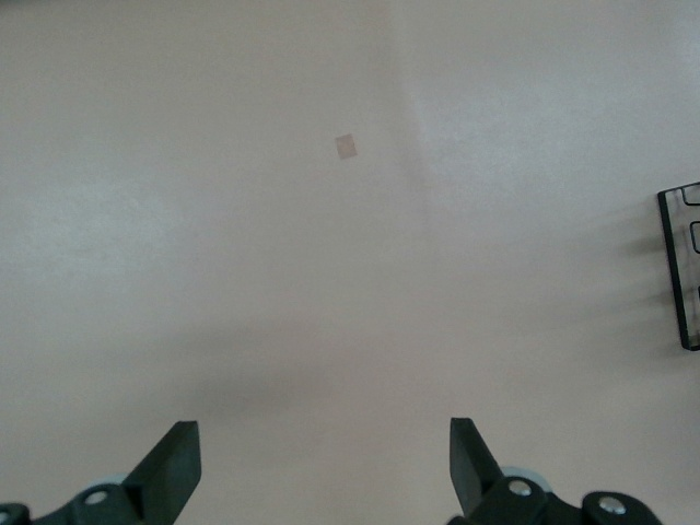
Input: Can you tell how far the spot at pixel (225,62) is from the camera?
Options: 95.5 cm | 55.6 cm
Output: 55.6 cm
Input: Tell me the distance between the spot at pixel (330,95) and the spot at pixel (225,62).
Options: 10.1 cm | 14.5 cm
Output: 14.5 cm
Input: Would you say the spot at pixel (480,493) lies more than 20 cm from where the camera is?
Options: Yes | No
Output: No
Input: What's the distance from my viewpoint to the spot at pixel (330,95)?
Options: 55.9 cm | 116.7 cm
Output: 55.9 cm
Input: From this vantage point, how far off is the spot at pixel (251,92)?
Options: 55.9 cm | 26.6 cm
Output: 55.9 cm
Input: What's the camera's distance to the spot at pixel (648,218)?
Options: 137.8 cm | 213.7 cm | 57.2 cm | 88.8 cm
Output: 57.2 cm
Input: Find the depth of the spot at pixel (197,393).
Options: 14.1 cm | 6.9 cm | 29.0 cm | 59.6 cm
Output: 59.6 cm
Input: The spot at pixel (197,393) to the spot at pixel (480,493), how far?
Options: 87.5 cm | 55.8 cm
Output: 55.8 cm
